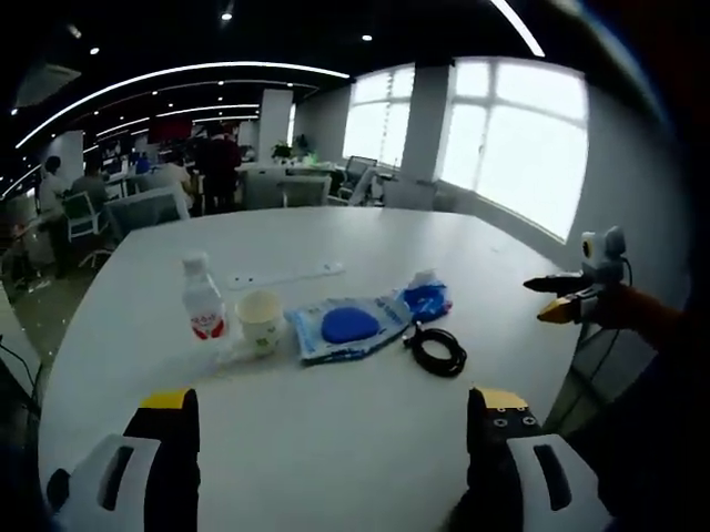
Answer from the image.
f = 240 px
What's the distance from my viewpoint to the red label near 208,327?
[A] 16.8 centimeters
[B] 28.6 centimeters
-> B
Camera-to-long white strip near 284,274 range?
[A] 28.3 centimeters
[B] 53.3 centimeters
-> B
Compare the cream paper cup near 260,321 with the round white bench near 333,420: which one is closer to the camera?
[A] the round white bench
[B] the cream paper cup
-> A
